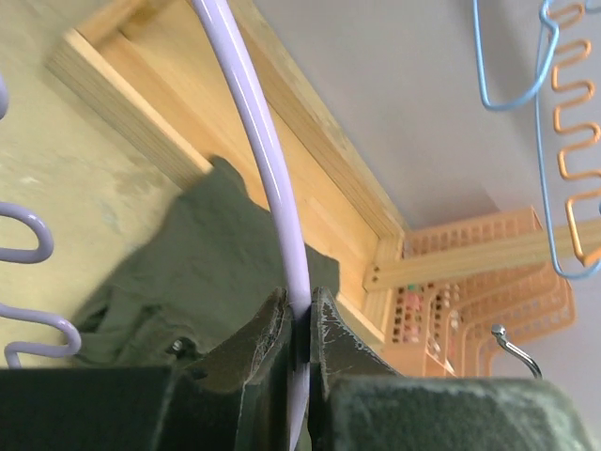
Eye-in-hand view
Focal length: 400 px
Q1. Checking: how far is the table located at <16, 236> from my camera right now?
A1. 13.8 in.

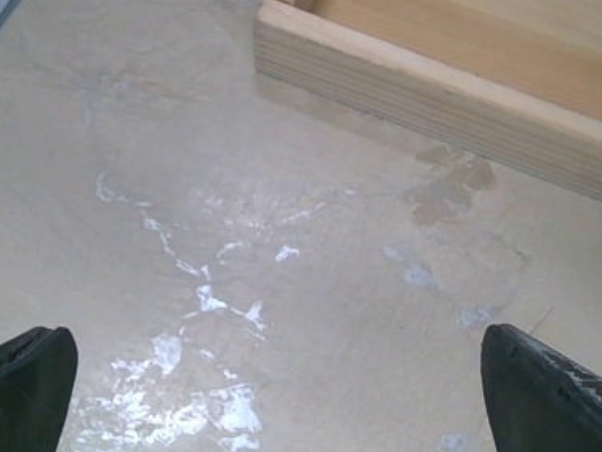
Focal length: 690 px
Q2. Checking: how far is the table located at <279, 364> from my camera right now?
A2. 14.1 in.

